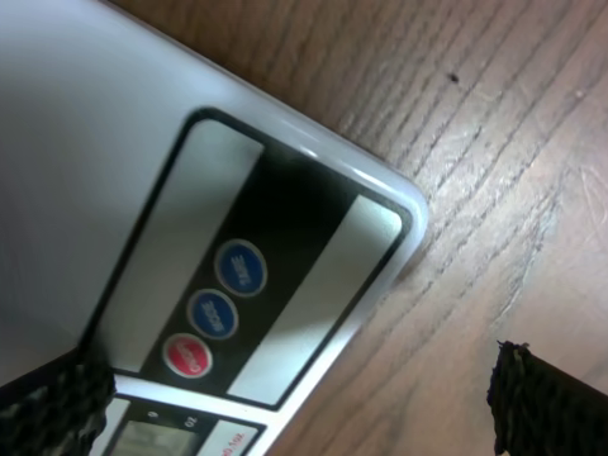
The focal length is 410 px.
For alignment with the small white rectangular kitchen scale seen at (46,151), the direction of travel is left.
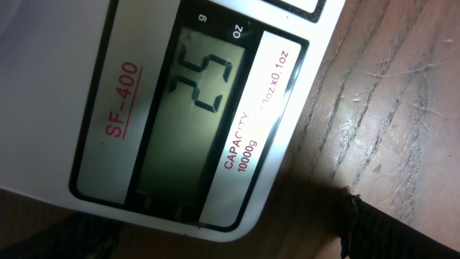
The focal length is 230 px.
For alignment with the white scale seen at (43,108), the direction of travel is left.
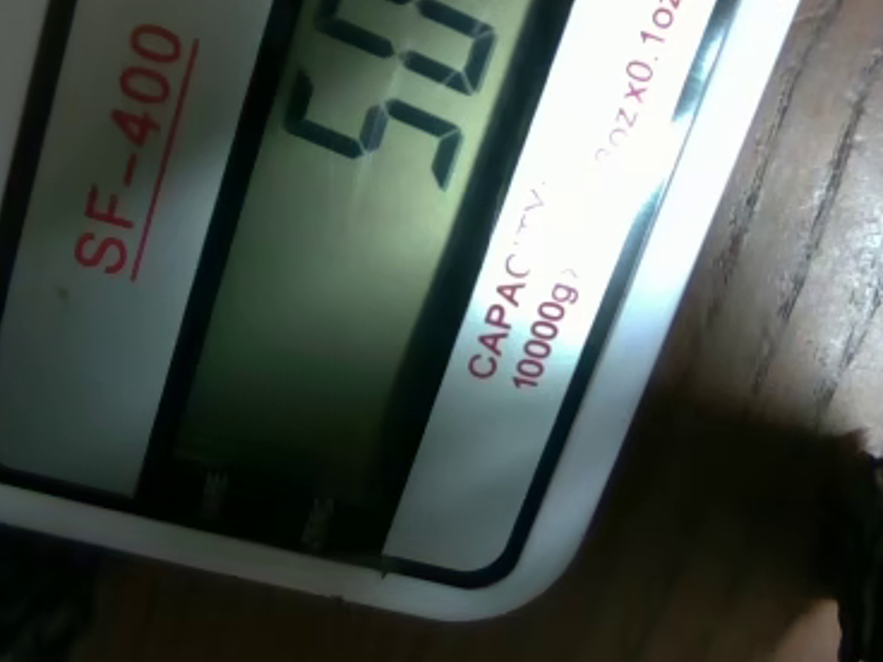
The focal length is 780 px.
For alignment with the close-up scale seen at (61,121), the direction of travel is left.
